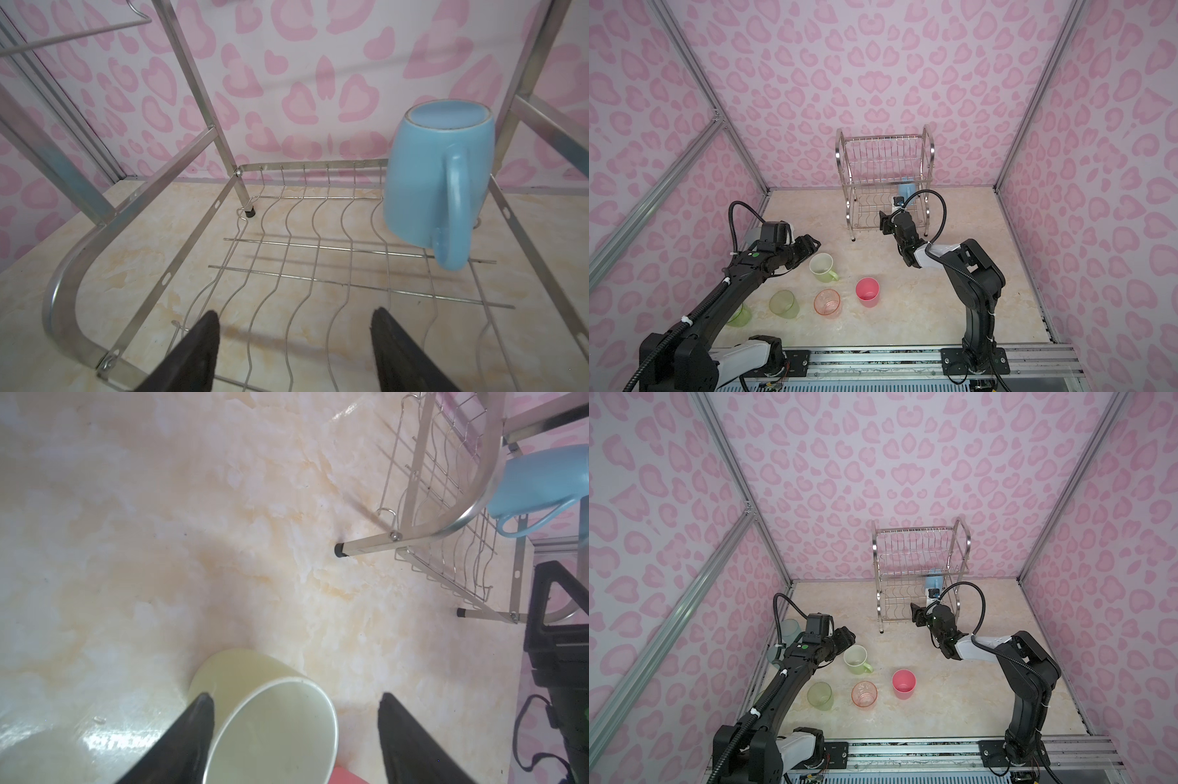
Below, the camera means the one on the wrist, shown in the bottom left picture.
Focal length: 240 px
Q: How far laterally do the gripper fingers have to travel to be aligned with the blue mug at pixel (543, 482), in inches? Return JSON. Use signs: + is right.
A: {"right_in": 13.4}
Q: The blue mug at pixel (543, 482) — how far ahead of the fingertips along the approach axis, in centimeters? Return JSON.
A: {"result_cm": 27.2}
